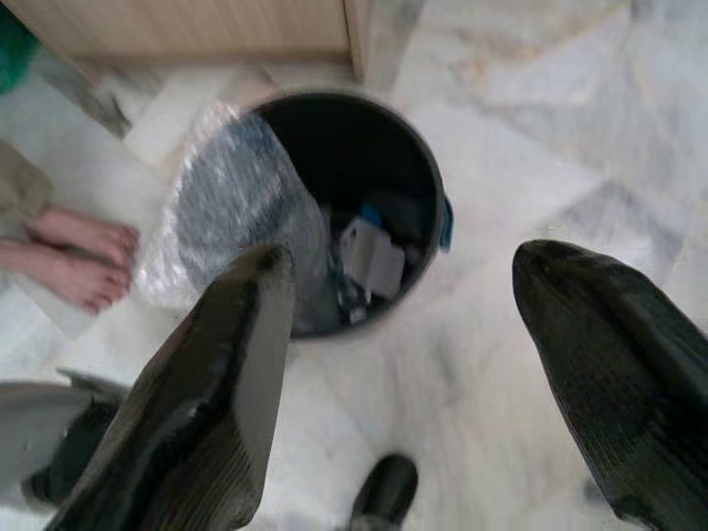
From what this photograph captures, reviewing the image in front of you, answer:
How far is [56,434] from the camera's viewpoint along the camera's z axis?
30.4 centimetres

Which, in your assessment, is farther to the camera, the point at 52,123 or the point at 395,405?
the point at 52,123

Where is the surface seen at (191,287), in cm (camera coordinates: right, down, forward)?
(-16.1, 2.8, 46.0)

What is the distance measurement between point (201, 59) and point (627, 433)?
0.937 meters

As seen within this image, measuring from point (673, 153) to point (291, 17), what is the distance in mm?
663

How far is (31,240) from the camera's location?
0.784 m

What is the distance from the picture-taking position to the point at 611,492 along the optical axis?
71 mm

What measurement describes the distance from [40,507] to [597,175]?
0.821 metres

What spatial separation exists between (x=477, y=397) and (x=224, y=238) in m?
0.432

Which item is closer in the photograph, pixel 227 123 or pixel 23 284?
pixel 227 123

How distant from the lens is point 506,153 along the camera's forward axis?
0.772 meters

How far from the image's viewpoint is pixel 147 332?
758 mm

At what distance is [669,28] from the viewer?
808 millimetres

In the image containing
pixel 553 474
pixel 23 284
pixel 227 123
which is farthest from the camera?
pixel 23 284

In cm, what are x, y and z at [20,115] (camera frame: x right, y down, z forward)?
(-67.4, -29.6, 92.5)

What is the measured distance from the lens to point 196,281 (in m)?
0.463

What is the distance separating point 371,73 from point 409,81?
7.6 centimetres

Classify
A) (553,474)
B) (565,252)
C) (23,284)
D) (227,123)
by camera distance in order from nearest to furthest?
(565,252), (227,123), (553,474), (23,284)

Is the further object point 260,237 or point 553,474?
point 553,474

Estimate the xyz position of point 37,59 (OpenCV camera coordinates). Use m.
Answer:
(-0.664, -0.427, 0.961)

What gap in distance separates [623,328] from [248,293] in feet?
0.182

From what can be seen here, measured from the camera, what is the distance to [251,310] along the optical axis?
0.068 meters

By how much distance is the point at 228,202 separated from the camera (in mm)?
494
